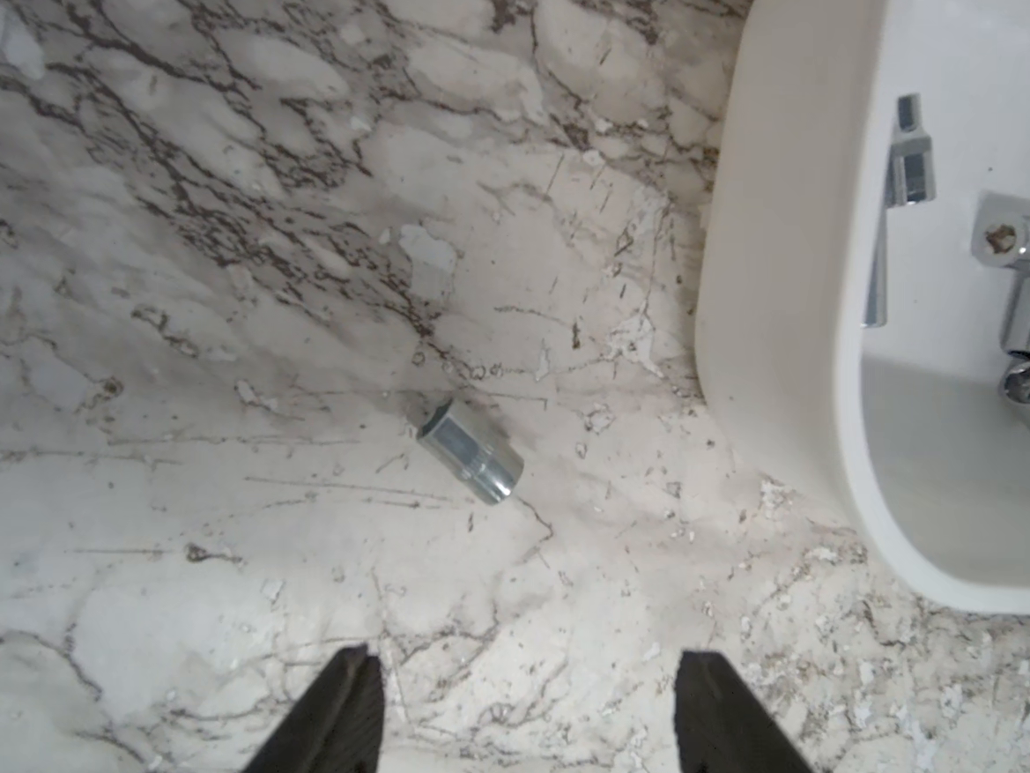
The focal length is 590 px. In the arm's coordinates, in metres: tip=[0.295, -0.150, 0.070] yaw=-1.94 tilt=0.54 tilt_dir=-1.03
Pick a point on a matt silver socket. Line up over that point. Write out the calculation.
Matt silver socket: at (468, 443)
Going straight down, the gripper lands at: (445, 541)
Error right in the image ≈ 0.003 m
Error up in the image ≈ 0.026 m
Image right, in the arm's axes = (cos(yaw), sin(yaw)) = (cos(-1.94), sin(-1.94)) = (-0.361, -0.933)
Image up, in the arm's axes = (-sin(yaw), cos(yaw)) = (0.933, -0.361)
Move = error right × image right + error up × image up = 0.003 × (-0.361, -0.933) + 0.026 × (0.933, -0.361) = (0.023, -0.012) m
Target = tip + move = (0.295, -0.150) + (0.023, -0.012) = (0.318, -0.162) m
Distance to move = √(0.023² + (-0.012)²) = 0.026 m
Lined up already (within 0.02 m)? 0.026 ≥ 0.02, so no
